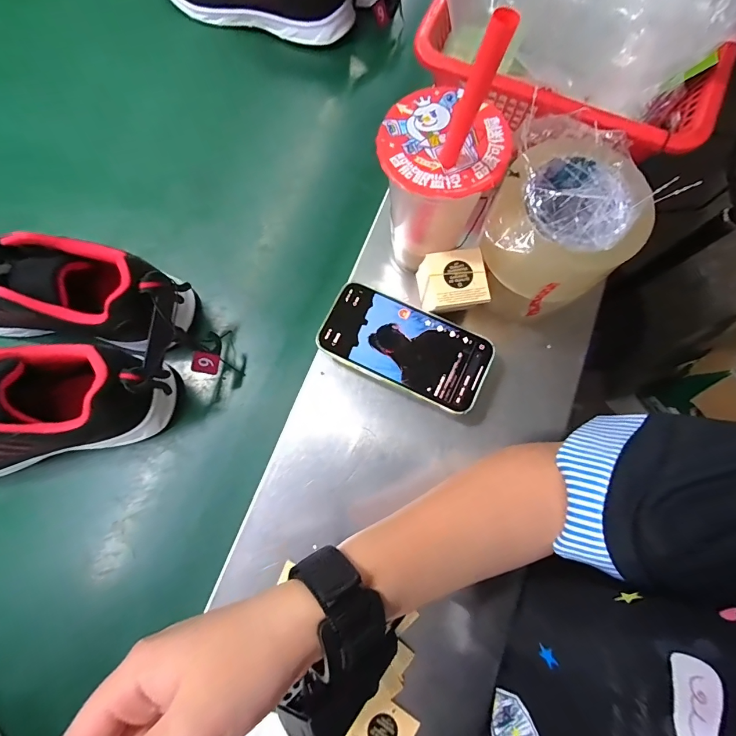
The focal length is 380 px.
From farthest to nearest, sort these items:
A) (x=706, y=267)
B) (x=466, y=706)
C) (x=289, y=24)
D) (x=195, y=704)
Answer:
(x=706, y=267) → (x=289, y=24) → (x=466, y=706) → (x=195, y=704)

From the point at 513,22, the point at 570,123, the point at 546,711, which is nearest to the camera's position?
the point at 513,22

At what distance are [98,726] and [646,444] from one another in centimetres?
30.4

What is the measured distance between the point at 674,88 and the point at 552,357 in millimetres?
227

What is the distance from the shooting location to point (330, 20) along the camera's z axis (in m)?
0.45

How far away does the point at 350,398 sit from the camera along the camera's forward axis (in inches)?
18.00

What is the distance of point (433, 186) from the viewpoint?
251 mm

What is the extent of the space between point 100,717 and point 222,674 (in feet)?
0.17

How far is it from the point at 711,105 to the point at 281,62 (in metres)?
0.48

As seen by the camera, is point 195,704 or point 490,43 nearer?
point 195,704

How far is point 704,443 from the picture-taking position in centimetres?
21.4

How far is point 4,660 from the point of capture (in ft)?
1.11

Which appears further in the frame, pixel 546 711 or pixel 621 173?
pixel 621 173

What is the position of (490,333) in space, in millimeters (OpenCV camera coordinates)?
(123, -35, 382)

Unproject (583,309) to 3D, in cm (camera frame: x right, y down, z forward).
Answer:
(20.7, -5.6, 36.4)

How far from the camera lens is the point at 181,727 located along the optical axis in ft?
0.47

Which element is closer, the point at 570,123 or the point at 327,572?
the point at 327,572

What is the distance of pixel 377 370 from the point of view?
331 mm

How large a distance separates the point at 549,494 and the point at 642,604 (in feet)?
0.23

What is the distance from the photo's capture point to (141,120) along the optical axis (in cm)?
49.3

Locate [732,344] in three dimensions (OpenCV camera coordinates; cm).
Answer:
(72.1, -4.7, 75.3)

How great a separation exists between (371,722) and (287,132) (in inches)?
27.37

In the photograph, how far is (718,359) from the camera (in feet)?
2.44
